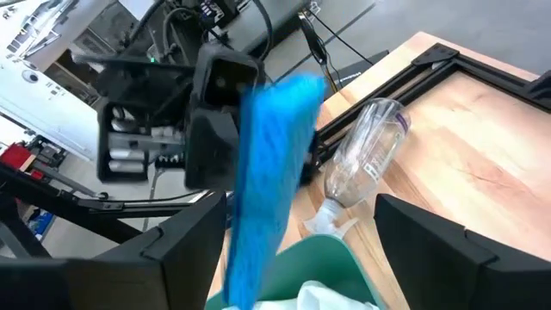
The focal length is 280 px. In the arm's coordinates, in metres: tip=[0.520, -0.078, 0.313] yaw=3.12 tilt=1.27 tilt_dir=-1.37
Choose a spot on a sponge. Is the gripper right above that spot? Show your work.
Sponge: at (267, 185)
Spot straight below the gripper: (302, 203)
Error right in the picture ≈ -0.007 m
Error up in the picture ≈ 0.003 m
Picture right, in the arm's axes = (cos(yaw), sin(yaw)) = (cos(3.12), sin(3.12)) = (-1.000, 0.022)
Picture up, in the arm's axes = (-sin(yaw), cos(yaw)) = (-0.022, -1.000)
Move = error right × picture right + error up × picture up = -0.007 × (-1.000, 0.022) + 0.003 × (-0.022, -1.000) = (0.007, -0.003) m
New position = tip + move = (0.520, -0.078) + (0.007, -0.003) = (0.527, -0.081) m
Length of the move = √(0.007² + (-0.003)²) = 0.008 m
Lined up (within 0.02 m)? 0.008 < 0.02, so yes
